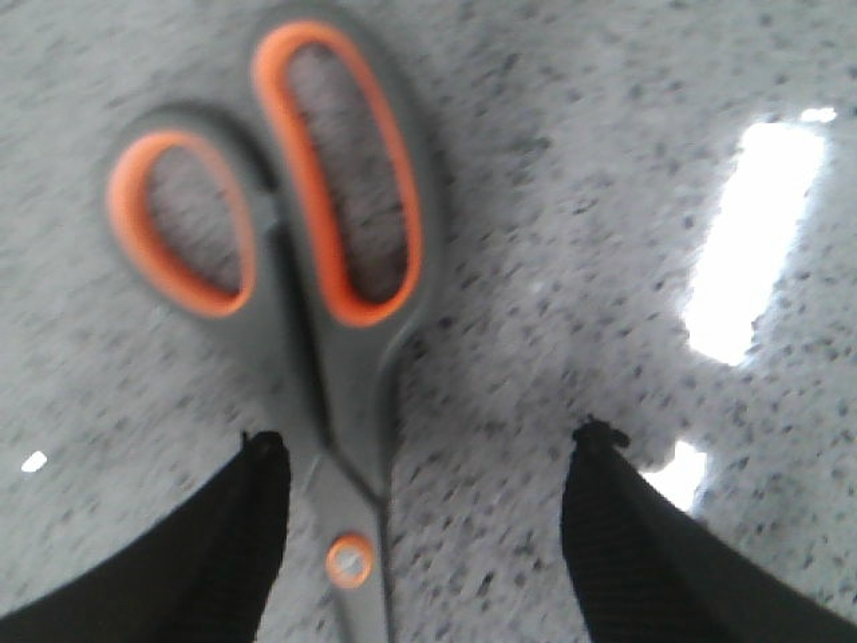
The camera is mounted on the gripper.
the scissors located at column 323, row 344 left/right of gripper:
left
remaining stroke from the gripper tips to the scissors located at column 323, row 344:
1.5in
